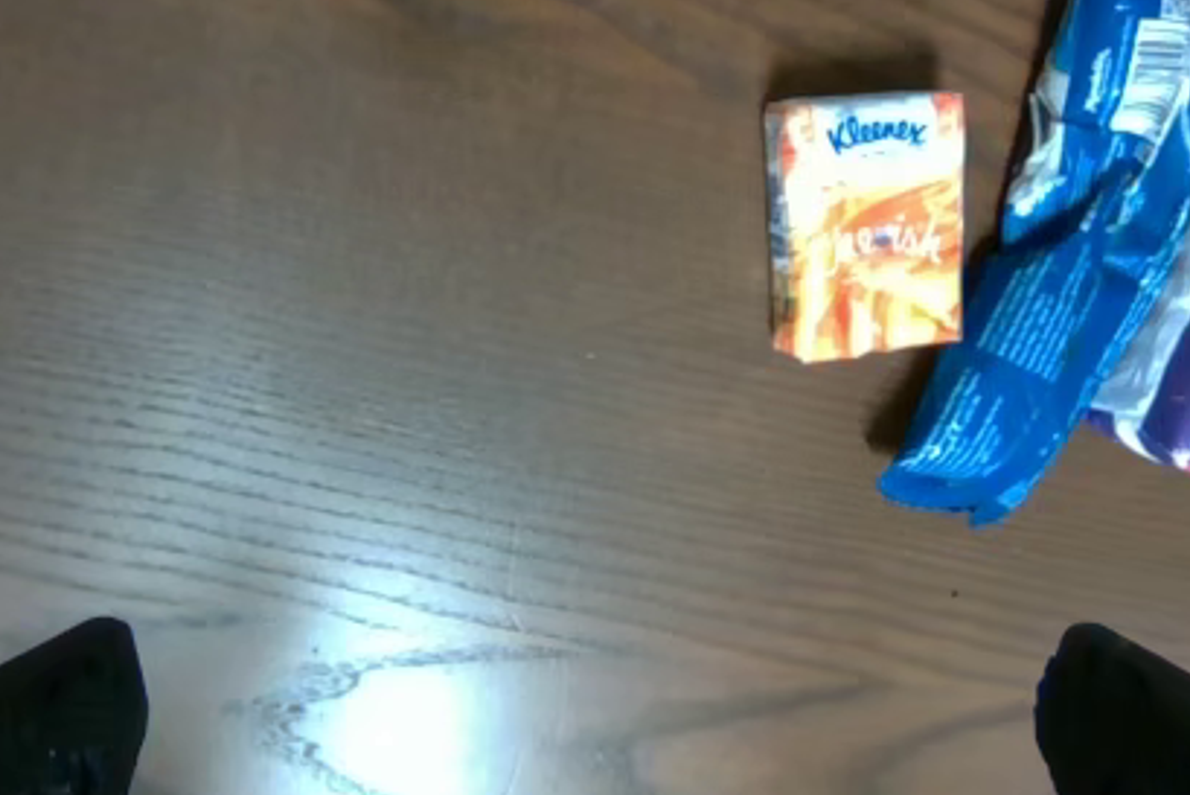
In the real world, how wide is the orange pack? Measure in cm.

Approximately 5.5 cm

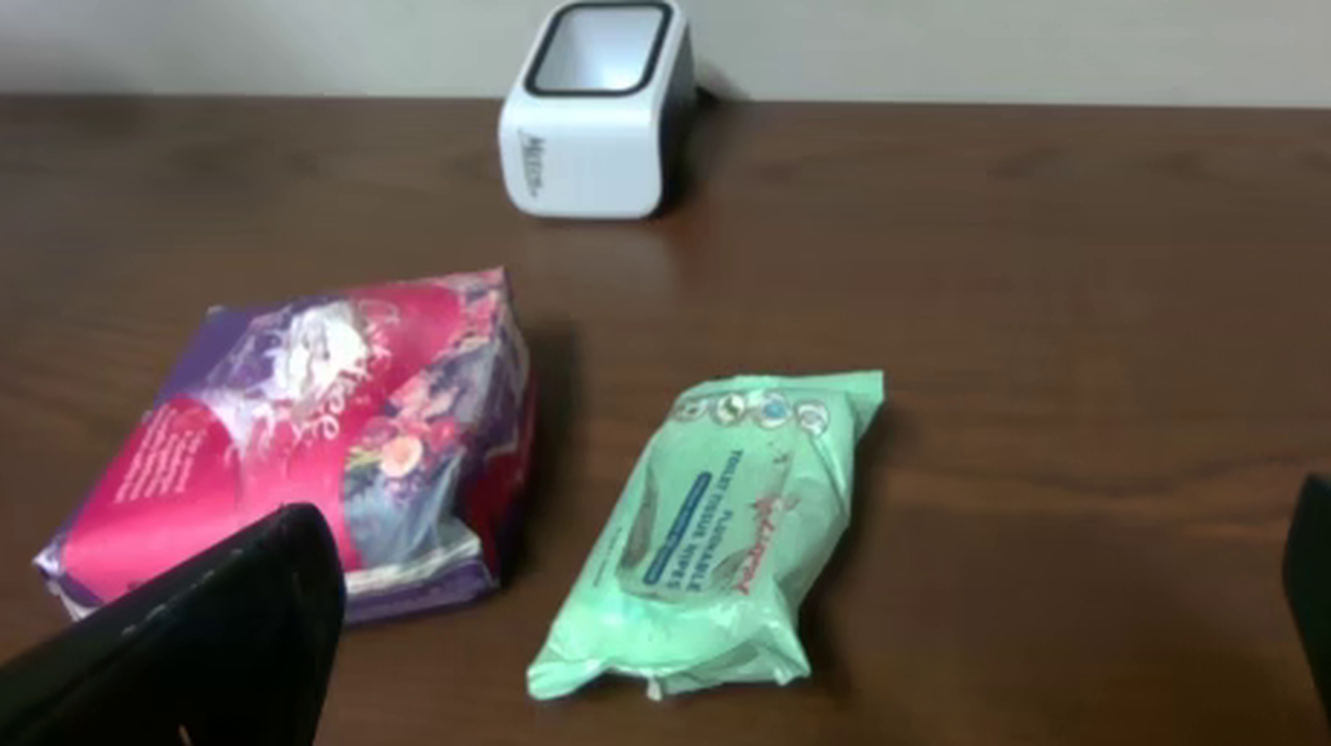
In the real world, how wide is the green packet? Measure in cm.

Approximately 6.4 cm

